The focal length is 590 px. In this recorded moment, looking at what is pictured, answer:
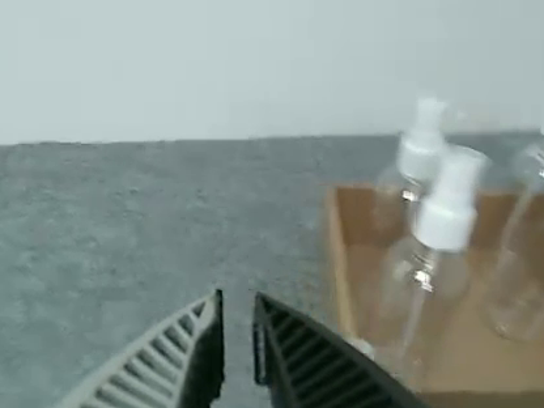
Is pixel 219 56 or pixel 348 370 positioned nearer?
pixel 348 370

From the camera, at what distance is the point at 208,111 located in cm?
51.0

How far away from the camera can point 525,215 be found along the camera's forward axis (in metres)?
0.367

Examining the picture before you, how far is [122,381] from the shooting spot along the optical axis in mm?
98

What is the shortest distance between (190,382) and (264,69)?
1.401 ft

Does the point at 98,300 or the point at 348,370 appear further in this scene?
the point at 98,300

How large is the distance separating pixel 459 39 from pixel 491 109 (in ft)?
0.256

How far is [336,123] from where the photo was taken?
531 mm

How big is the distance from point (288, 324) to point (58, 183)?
0.354 metres

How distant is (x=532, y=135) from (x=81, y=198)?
405mm

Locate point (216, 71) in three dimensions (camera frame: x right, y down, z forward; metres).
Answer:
(-0.046, -0.111, 0.495)

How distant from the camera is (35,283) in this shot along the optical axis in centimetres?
36.0

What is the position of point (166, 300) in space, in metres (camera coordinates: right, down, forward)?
(-0.063, 0.058, 0.357)

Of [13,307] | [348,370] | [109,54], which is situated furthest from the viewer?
[109,54]

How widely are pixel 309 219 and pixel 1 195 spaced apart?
218 mm

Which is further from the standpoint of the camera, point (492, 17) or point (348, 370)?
point (492, 17)

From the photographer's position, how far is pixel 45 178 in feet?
1.445

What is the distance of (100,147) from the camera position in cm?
47.6

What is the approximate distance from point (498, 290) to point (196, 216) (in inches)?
8.14

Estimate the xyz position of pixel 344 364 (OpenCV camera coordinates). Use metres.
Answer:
(0.013, 0.029, 0.105)

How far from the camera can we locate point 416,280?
0.280m

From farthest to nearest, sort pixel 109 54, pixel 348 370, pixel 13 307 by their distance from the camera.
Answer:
pixel 109 54 → pixel 13 307 → pixel 348 370

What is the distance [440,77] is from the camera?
52.0cm
